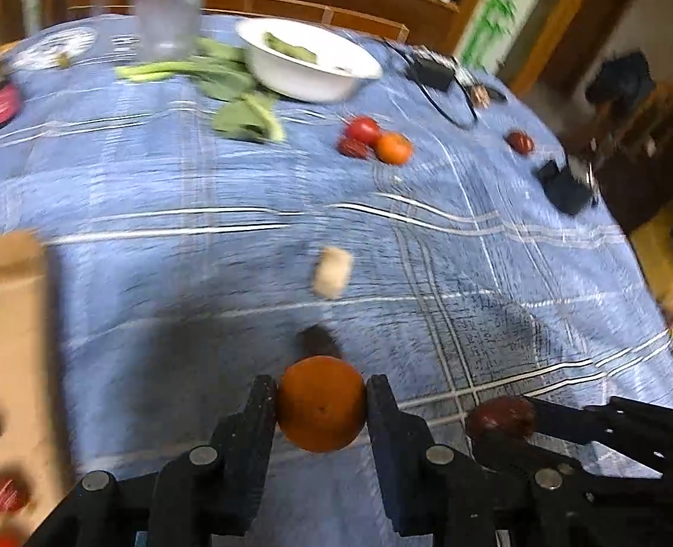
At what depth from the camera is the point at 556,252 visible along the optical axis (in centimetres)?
33.4

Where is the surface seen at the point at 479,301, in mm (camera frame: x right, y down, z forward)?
(108, 21, 259)

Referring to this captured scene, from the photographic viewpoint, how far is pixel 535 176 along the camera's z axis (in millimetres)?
417

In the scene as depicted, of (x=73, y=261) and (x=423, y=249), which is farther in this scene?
(x=423, y=249)

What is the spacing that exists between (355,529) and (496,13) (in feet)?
3.976

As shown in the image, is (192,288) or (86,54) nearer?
(192,288)

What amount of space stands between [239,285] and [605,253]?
1.405 ft

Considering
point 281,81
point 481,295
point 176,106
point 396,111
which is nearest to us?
point 481,295

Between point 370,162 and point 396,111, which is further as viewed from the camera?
point 396,111

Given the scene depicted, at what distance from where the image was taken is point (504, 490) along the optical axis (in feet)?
0.209

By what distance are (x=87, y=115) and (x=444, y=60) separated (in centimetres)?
55.3

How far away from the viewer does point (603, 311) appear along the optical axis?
1.015ft

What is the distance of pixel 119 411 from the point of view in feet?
0.489

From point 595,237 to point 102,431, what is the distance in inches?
20.58

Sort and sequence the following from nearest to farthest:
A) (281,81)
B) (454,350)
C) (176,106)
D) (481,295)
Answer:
1. (454,350)
2. (481,295)
3. (176,106)
4. (281,81)

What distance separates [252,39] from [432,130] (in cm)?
20.7

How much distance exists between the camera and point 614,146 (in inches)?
91.12

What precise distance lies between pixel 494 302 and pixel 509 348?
0.125 feet

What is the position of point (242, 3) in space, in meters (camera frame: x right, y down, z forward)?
(-0.218, -0.660, 0.684)

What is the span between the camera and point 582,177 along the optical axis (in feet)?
1.157

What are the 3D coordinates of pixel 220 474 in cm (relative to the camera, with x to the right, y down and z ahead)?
(-2.6, 4.6, 7.1)

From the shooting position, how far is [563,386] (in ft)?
0.782

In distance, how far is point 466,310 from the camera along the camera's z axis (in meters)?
0.253
